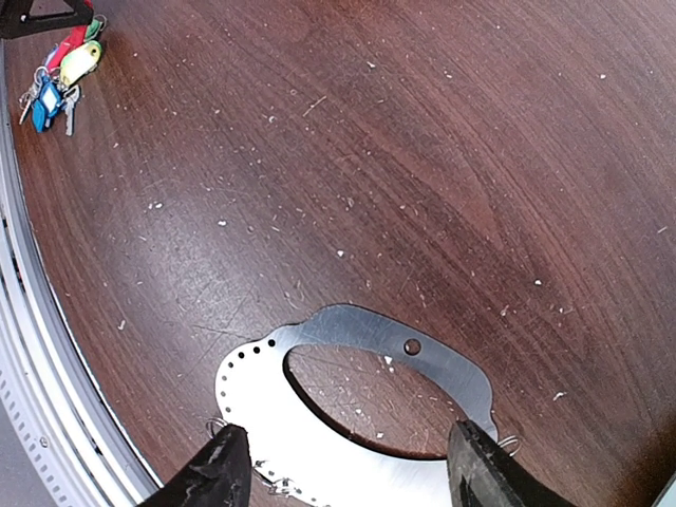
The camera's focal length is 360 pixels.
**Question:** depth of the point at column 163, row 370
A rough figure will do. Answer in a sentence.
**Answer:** Looking through the camera, the point at column 163, row 370 is about 20 cm away.

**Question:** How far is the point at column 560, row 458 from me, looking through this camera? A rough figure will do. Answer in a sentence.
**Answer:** Judging by eye, the point at column 560, row 458 is 16 cm from the camera.

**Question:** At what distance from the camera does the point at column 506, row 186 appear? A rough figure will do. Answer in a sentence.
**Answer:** The point at column 506, row 186 is at a depth of 18 cm.

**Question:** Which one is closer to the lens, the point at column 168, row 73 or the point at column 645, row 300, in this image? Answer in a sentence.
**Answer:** Between the point at column 168, row 73 and the point at column 645, row 300, the one that comes first in depth is the point at column 645, row 300.

